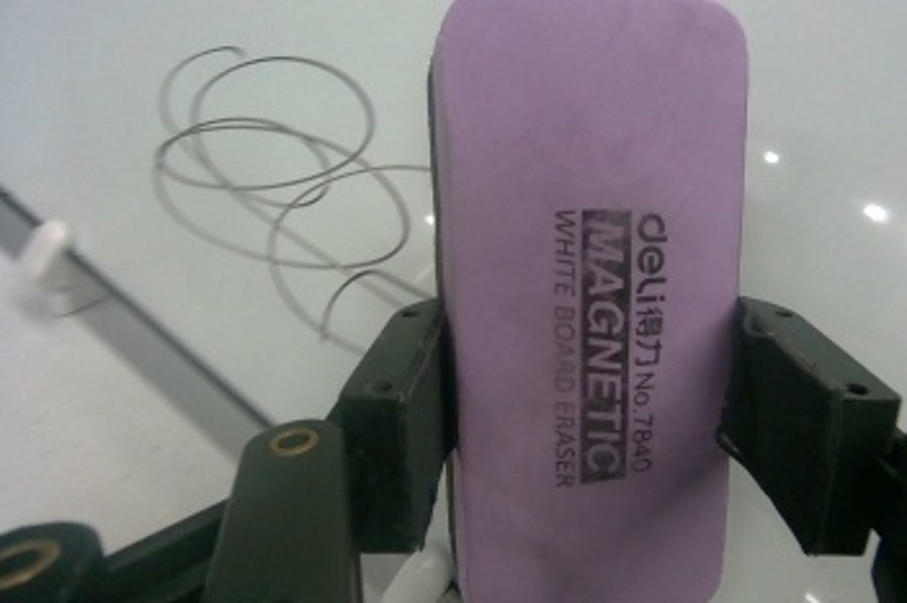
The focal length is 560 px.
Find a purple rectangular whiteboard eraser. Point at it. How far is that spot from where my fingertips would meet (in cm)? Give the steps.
Where the fingertips would meet: at (584, 341), depth ≈ 11.2 cm
Purple rectangular whiteboard eraser: at (588, 91), depth ≈ 8.0 cm
Forward = object depth − fingertip depth = 8.0 − 11.2 = -3.2 cm
Right of the fingertips ≈ -0.2 cm
Down from the fingertips ≈ -3.8 cm
Straight-line distance = √(forward² + right² + down²) = √((-3.2)² + (-0.2)² + (-3.8)²) = 5.0 cm
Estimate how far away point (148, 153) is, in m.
0.181
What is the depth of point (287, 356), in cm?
16.3
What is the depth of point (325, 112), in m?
0.163
